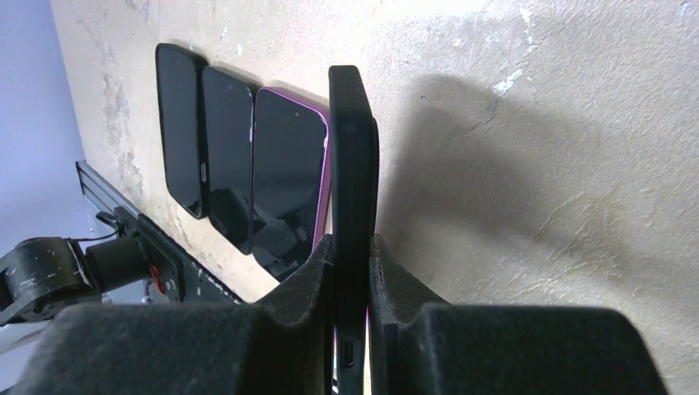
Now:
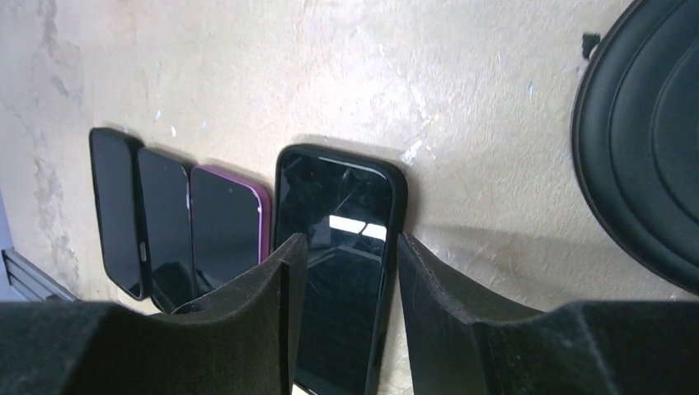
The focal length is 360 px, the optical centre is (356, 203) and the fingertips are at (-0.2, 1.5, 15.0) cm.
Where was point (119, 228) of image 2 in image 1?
[182, 147]
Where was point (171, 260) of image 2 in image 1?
[225, 185]
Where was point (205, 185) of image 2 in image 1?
[271, 108]
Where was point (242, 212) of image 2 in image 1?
[308, 138]
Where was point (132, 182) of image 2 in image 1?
[196, 102]
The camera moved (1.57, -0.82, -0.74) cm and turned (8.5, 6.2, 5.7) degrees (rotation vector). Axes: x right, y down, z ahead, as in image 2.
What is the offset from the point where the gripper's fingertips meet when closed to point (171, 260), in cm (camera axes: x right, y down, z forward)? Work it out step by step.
Match in image 1: (225, 185)
Lens distortion: small, but the point shifts too little to triangulate reliably
Depth by eye ≈ 28.5 cm
Right of the camera ≈ -14.8 cm
Down from the camera ≈ 4.6 cm
From the fingertips = (right, down, depth) − fingertips = (-14.8, 4.6, 28.5) − (-0.2, 1.5, 15.0) = (-14.6, 3.1, 13.5) cm
Between the fingers? no
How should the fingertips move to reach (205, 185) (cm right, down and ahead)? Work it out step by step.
Match in image 1: (271, 108)
Lens distortion: small
Corrected for the turn = (271, 108) rotated by (-8.5, -6.2, -5.7) degrees = (225, 172)
Disparity in x = 225 − 205 = 20 px
Pixels from centre = 225 − 356 = -131 px
Depth = (focal length × move right − pixels from centre × move ahead) ÷ disparity = (360 × 1.57 − (-131) × (-0.74)) ÷ 20 = (565.2 − 96.94) ÷ 20 = 468.26 ÷ 20 = 23.4 cm
Right of the camera = (x − centre x) × depth ÷ focal length = (205 − 356) × 23.4 ÷ 360 = -9.8 cm
Down from the camera = (y − centre y) × depth ÷ focal length = (185 − 203) × 23.4 ÷ 360 = -1.2 cm
From the fingertips = (right, down, depth) − fingertips = (-9.8, -1.2, 23.4) − (-0.2, 1.5, 15.0) = (-9.6, -2.7, 8.4) cm
Between the fingers? no
